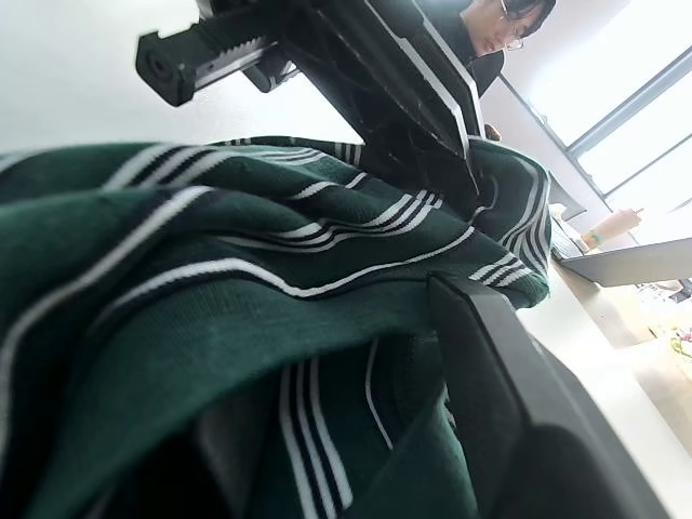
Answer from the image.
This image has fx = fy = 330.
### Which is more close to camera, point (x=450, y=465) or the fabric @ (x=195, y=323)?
fabric @ (x=195, y=323)

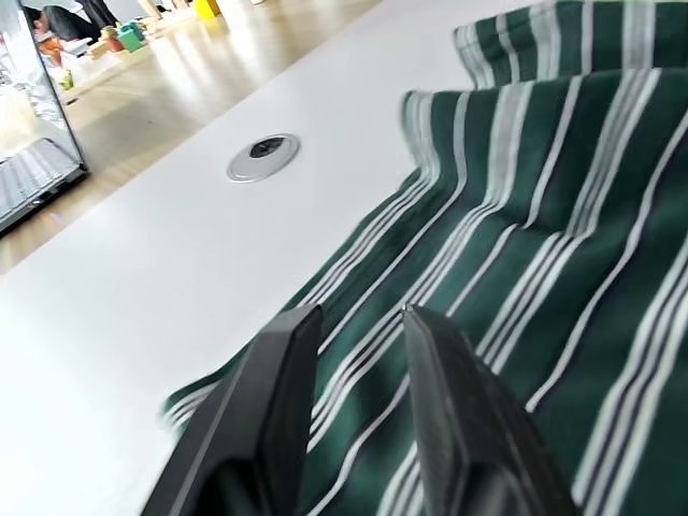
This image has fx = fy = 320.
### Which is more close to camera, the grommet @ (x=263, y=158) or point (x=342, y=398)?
point (x=342, y=398)

